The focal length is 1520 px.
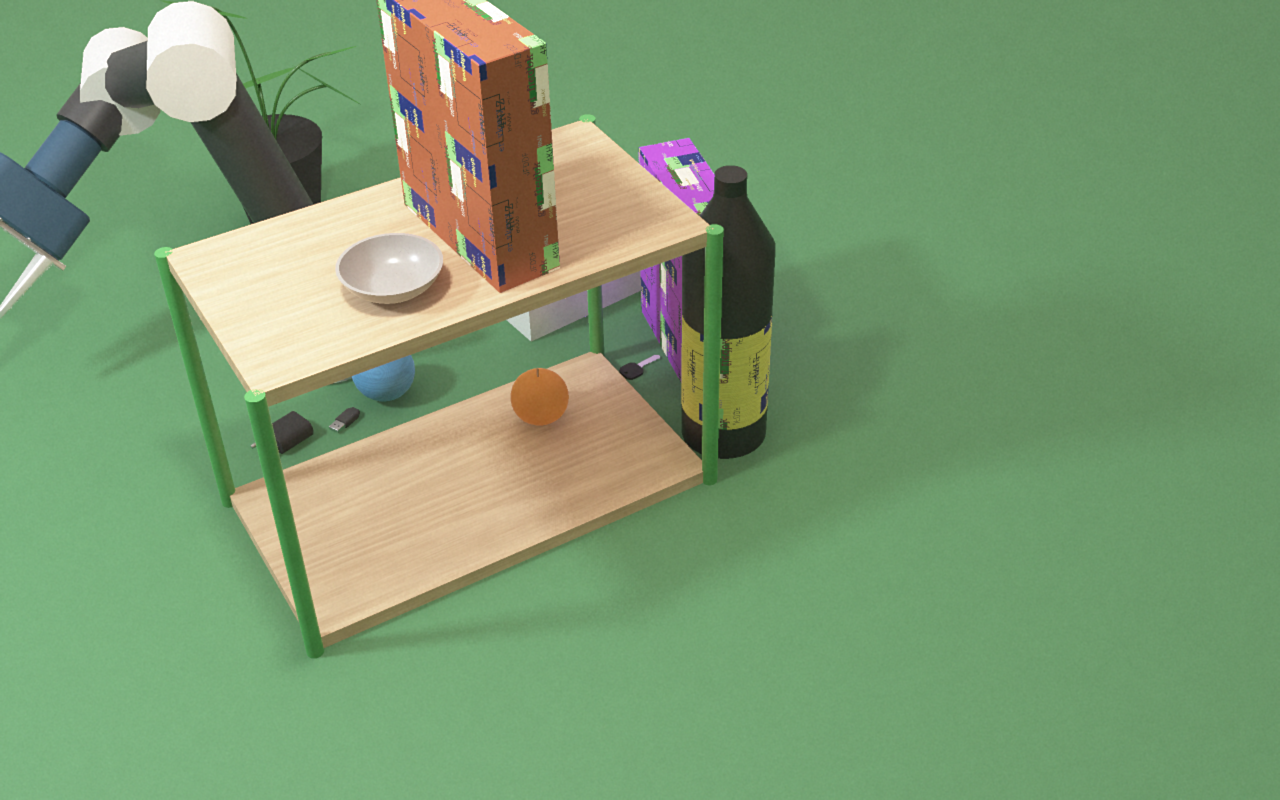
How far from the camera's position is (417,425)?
157.1 cm

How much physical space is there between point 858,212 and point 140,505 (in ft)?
3.010

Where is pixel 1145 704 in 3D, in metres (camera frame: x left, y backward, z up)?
(-0.434, -1.305, -0.261)

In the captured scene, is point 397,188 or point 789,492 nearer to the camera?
point 397,188

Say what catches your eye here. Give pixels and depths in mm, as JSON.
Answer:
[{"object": "bottle", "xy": [736, 321], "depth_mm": 1433}, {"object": "plug", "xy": [345, 419], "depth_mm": 1590}]

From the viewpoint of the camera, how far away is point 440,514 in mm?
1472

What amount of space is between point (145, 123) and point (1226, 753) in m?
1.206

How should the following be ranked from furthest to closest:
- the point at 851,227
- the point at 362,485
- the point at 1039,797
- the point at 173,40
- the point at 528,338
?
the point at 851,227 > the point at 528,338 > the point at 362,485 > the point at 173,40 > the point at 1039,797

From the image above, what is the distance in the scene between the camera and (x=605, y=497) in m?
1.486

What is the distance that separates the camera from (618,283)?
5.696ft

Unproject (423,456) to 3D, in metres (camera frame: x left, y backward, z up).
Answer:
(0.219, -1.535, -0.057)

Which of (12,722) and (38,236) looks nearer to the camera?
(12,722)

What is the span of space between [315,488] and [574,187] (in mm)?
401

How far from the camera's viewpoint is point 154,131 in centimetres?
205.9

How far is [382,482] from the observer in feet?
4.944

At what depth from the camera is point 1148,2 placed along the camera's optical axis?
230.4 cm

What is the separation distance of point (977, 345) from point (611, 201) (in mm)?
523

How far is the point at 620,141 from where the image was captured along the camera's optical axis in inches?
79.56
